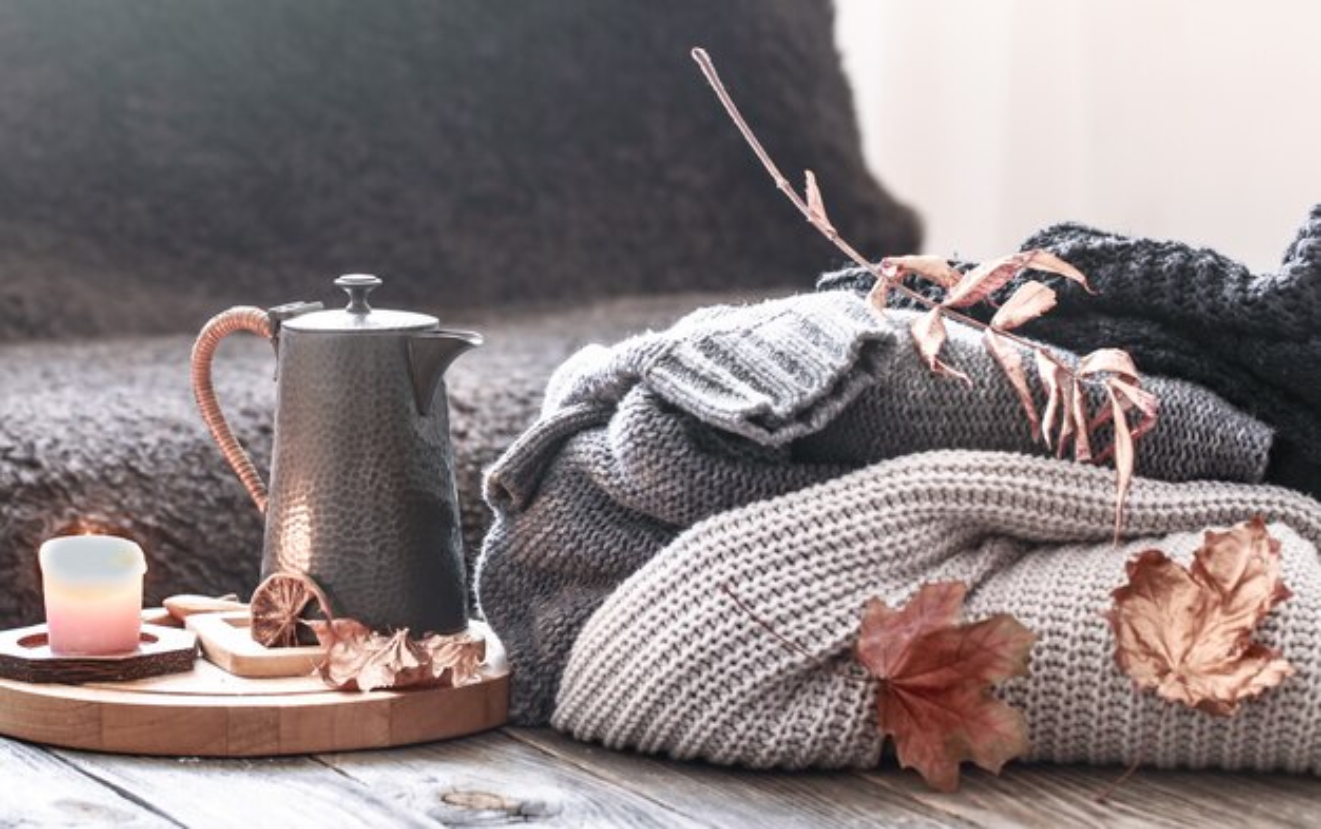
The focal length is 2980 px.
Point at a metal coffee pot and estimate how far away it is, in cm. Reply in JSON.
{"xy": [357, 456], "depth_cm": 172.7}
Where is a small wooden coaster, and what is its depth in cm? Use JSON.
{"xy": [250, 652], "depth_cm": 172.4}
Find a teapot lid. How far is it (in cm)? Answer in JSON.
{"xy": [359, 313], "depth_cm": 174.0}
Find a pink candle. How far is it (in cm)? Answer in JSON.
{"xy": [93, 593], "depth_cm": 171.6}
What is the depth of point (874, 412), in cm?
168.8
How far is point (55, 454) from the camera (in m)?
2.14
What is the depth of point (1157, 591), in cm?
162.6
